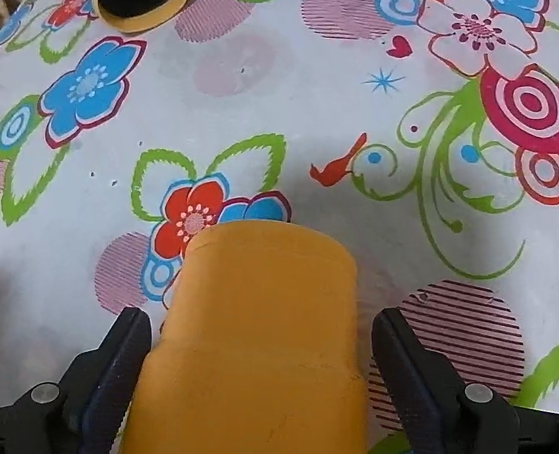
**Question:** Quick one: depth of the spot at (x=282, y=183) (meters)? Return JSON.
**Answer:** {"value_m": 0.164}

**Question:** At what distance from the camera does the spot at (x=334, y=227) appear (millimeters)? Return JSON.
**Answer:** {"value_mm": 151}

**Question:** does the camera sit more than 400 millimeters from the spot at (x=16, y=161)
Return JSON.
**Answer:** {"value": false}

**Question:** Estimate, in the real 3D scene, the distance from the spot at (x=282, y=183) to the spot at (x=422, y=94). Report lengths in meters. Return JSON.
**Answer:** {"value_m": 0.079}

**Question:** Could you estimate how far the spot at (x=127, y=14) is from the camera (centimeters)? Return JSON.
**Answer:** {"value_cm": 23.4}

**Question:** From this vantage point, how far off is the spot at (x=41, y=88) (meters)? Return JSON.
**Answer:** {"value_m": 0.240}

